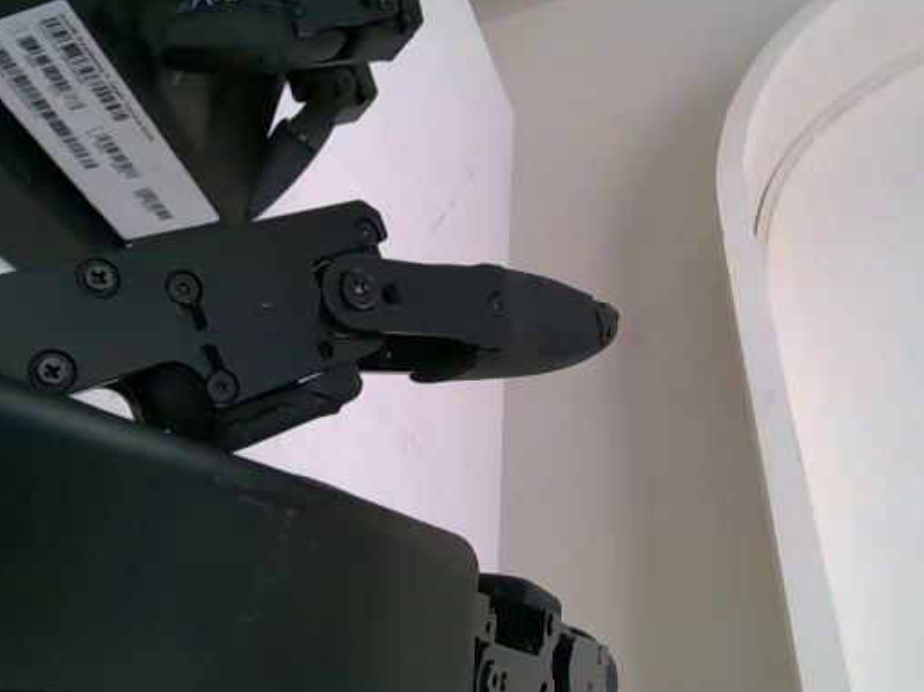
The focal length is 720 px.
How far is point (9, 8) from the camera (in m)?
0.186
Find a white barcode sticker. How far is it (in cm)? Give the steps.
Position in the image: (73, 107)
Endpoints: (6, 18), (185, 227)
Size in the image = √((185 - 6)² + (227 - 18)²) = 275 px
Physical size ≈ 8.3 cm
Depth = focal length · physical size / size in the image = 720 · 8.3 / 275 = 21.7 cm
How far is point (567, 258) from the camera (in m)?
0.825
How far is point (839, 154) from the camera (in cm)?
75.7
